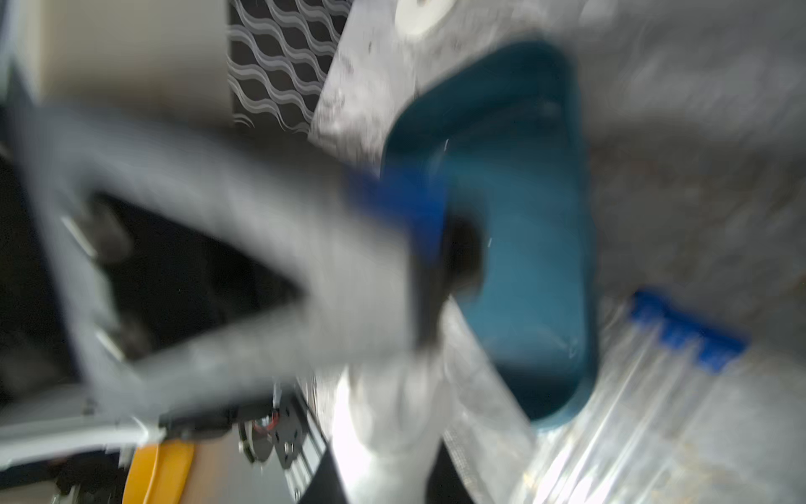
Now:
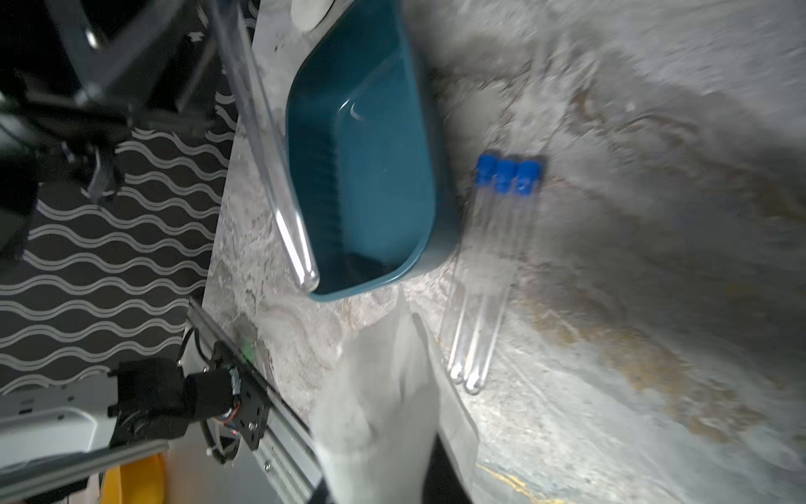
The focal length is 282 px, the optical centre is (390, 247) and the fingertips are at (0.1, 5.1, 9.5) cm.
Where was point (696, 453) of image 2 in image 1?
out of view
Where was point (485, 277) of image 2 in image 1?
[618, 438]
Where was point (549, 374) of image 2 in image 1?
out of view
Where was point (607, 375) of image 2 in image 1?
out of view
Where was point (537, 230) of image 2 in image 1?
[716, 417]
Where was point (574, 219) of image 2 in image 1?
[781, 433]
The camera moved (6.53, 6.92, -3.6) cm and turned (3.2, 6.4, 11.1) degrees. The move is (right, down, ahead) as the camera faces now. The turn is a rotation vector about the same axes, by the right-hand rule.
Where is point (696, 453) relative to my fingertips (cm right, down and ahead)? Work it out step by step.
In image 1: out of view, so can't triangulate
Estimated depth ≈ 13.8 cm
Right of the camera ≈ 15.0 cm
Down from the camera ≈ 9.4 cm
Offset = (right, down, depth) - fingertips = (15.0, 9.4, 13.8) - (0.1, 5.1, 9.5) = (14.9, 4.3, 4.3) cm
Between the fingers? no
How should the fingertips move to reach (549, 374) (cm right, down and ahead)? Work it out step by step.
In image 1: out of view, so can't triangulate
Estimated depth ≈ 18.2 cm
Right of the camera ≈ 10.3 cm
Down from the camera ≈ 7.7 cm
Offset = (right, down, depth) - fingertips = (10.3, 7.7, 18.2) - (0.1, 5.1, 9.5) = (10.2, 2.6, 8.7) cm
Between the fingers? no
